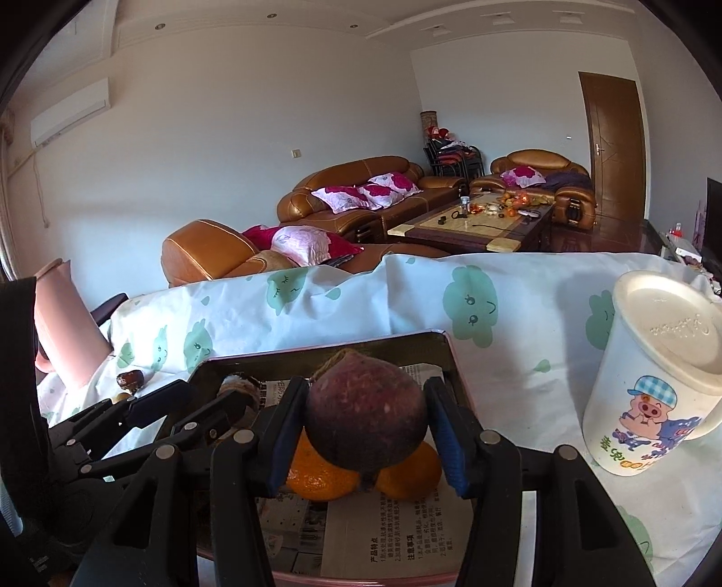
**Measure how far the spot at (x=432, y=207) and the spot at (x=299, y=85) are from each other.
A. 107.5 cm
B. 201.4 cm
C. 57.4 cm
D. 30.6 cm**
B. 201.4 cm

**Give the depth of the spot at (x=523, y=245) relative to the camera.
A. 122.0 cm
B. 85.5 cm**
A. 122.0 cm

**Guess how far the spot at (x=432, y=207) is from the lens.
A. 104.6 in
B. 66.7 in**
A. 104.6 in

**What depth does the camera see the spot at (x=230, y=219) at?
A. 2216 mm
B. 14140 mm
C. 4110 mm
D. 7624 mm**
A. 2216 mm

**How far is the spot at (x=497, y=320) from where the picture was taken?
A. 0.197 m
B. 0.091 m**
A. 0.197 m

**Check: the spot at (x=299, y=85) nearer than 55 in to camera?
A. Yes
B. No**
B. No

